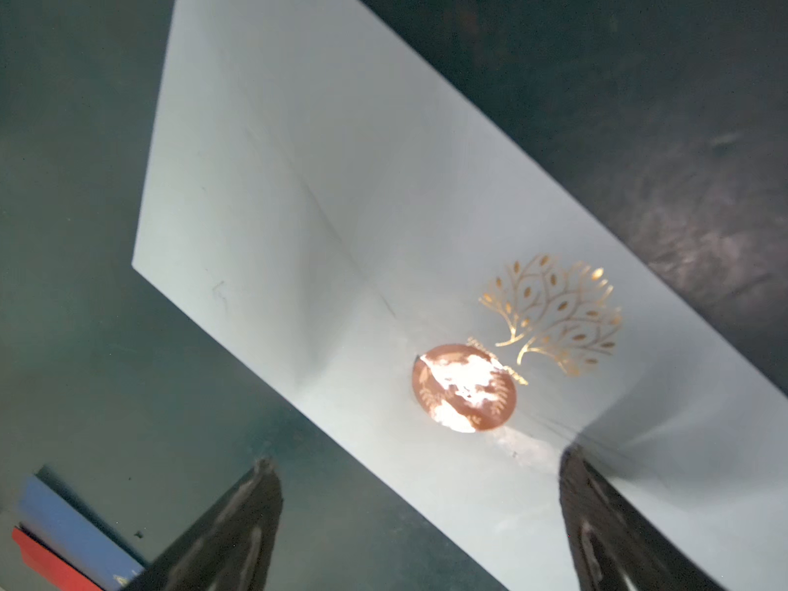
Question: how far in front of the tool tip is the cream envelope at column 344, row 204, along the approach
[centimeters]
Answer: 2 cm

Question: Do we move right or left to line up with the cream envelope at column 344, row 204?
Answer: Left

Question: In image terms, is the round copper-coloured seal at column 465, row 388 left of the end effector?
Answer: No

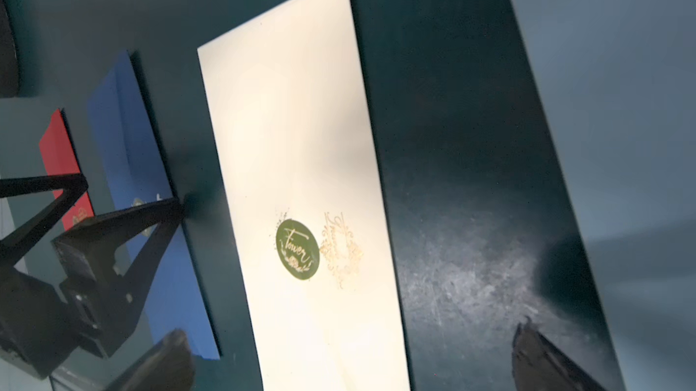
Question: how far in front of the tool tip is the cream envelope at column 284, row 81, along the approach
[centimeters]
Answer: 10 cm

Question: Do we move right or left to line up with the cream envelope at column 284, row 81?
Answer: Left

